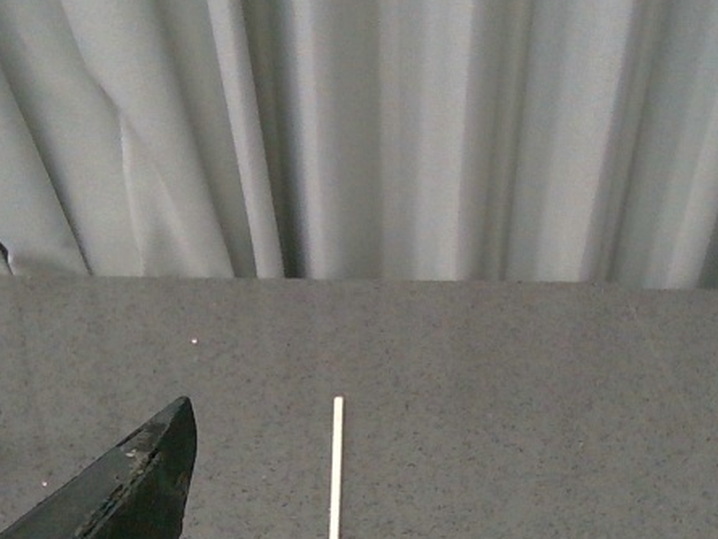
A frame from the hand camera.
From this vantage point, how far off is the point at 667,505?
Answer:
42.1 cm
Who is nearer to the camera, the point at 228,108 or the chopstick @ 334,522?
Answer:
the chopstick @ 334,522
From the point at 578,144, how far is the chopstick @ 334,522?
Answer:
41.1 cm
Please tell me the depth of the point at 176,75 as seen from the camera.
Answer:
59.0 cm
What is the distance between the camera and the point at 108,133?
Answer:
63.7 cm
How much distance separates the camera from the point at 165,399?
Answer:
52.9 cm
Between the point at 244,275 and the point at 578,144, which is further from where the shot was taken?
Answer:
the point at 244,275
